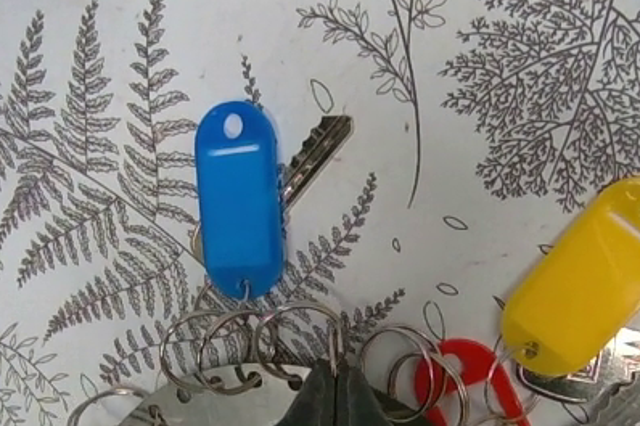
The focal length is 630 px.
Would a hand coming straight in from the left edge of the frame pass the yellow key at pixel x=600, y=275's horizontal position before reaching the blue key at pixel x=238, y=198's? No.
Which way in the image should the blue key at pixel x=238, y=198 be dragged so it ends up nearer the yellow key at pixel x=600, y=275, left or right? Right.
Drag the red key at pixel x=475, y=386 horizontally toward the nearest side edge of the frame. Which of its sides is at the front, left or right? Right.
